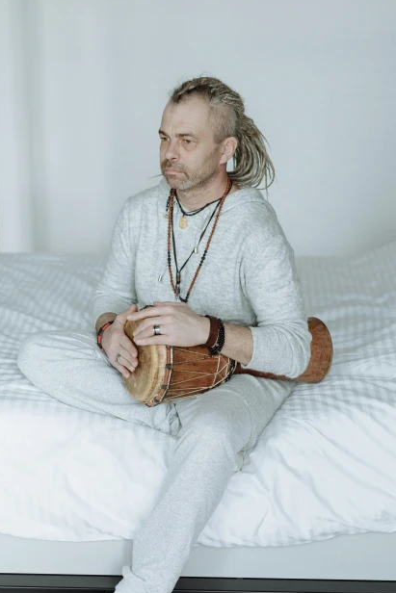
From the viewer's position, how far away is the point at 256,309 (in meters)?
1.92

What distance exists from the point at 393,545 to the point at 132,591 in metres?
0.60

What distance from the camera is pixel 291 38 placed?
3807 mm

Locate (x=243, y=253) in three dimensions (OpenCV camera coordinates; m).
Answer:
(0.11, -0.10, 1.96)

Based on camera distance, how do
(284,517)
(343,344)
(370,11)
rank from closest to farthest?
(284,517)
(343,344)
(370,11)

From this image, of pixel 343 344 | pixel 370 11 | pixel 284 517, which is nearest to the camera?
pixel 284 517

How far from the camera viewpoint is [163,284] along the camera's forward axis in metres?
2.06

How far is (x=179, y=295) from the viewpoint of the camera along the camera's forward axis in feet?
6.68

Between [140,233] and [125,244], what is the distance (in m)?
0.05

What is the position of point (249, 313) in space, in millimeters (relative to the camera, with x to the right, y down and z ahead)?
(127, 42, 2021)

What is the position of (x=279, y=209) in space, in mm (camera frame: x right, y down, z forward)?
(413, -439, 4093)

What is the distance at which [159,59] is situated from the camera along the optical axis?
3908 millimetres

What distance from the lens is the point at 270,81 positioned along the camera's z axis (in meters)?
3.88

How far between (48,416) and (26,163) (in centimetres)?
258

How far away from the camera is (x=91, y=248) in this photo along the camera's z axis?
4.32 m

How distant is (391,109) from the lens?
3.84 metres

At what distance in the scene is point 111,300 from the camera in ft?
6.98

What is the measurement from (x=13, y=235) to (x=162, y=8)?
1391 mm

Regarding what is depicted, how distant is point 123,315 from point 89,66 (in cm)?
242

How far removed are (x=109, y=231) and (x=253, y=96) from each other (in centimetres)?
102

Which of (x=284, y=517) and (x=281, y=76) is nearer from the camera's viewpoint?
(x=284, y=517)

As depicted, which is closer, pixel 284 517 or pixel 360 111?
pixel 284 517

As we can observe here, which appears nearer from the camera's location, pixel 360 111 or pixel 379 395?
pixel 379 395
